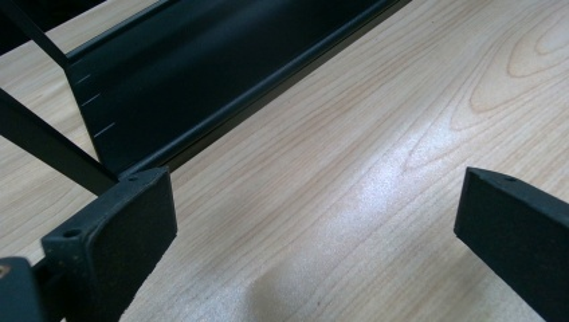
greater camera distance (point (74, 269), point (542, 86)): Point (542, 86)
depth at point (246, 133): 242 millimetres
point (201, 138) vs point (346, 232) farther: Point (201, 138)
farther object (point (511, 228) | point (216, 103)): Point (216, 103)
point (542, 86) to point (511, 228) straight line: 190 millimetres
